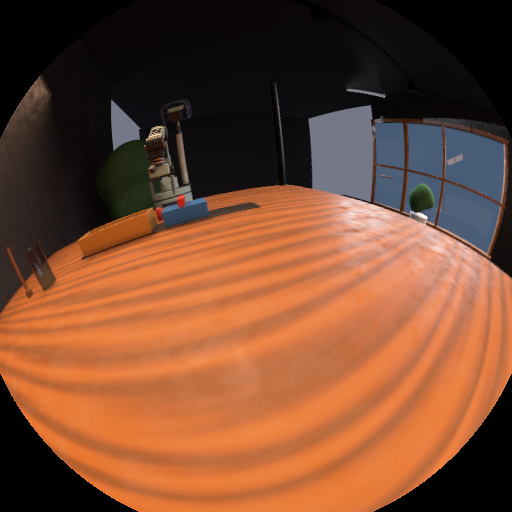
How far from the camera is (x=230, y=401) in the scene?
0.091 metres

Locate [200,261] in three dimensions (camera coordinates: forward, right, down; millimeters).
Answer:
(271, -92, 9)

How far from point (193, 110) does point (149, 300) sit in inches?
223.93

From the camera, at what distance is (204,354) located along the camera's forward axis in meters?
0.128

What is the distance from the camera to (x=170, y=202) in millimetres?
1118

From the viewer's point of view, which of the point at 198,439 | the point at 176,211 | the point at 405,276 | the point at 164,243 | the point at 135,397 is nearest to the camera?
the point at 198,439

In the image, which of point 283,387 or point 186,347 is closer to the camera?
point 283,387

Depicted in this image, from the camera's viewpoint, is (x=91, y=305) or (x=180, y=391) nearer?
(x=180, y=391)

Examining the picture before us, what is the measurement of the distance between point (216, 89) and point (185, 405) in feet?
15.330

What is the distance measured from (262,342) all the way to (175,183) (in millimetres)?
1359

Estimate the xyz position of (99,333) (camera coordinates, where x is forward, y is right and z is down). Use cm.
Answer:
(13.5, -20.1, 10.0)

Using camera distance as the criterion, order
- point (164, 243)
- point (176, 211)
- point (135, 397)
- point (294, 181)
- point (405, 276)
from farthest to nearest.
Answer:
point (294, 181) > point (176, 211) > point (164, 243) > point (405, 276) > point (135, 397)

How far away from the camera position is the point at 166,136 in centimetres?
72.1

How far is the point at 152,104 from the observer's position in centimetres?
228.9

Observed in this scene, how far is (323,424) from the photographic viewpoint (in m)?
0.067

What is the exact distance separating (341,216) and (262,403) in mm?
447

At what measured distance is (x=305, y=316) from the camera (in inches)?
6.17

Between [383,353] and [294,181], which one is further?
[294,181]

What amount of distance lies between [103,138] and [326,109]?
6229 millimetres

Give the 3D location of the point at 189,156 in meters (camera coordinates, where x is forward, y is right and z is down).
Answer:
(4.681, -2.213, -3.311)

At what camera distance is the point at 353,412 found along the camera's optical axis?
0.223ft

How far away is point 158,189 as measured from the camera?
1.369 m

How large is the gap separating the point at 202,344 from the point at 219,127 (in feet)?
20.980
